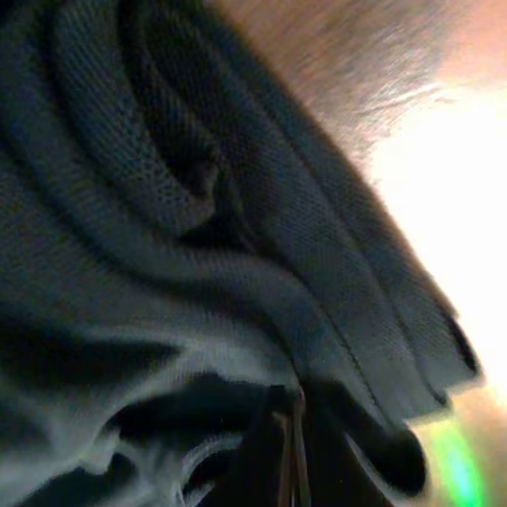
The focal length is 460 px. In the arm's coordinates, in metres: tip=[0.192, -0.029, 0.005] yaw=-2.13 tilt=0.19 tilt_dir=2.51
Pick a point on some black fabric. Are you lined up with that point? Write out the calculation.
Black fabric: pixel (128, 259)
Going straight down, the gripper lands at: (288, 378)
Gap right in the image ~ -0.030 m
Gap up in the image ~ 0.032 m
Image right, in the arm's axes = (cos(yaw), sin(yaw)) = (cos(-2.13), sin(-2.13)) = (-0.531, -0.848)
Image up, in the arm's axes = (-sin(yaw), cos(yaw)) = (0.848, -0.531)
Move = gap right * image right + gap up * image up = -0.030 * (-0.531, -0.848) + 0.032 * (0.848, -0.531) = (0.043, 0.008) m
Goal = tip + move = (0.192, -0.029) + (0.043, 0.008) = (0.235, -0.021) m
Length of the move = sqrt(0.043**2 + 0.008**2) = 0.044 m
Lined up (within 0.02 m)? 0.044 >= 0.02, so no
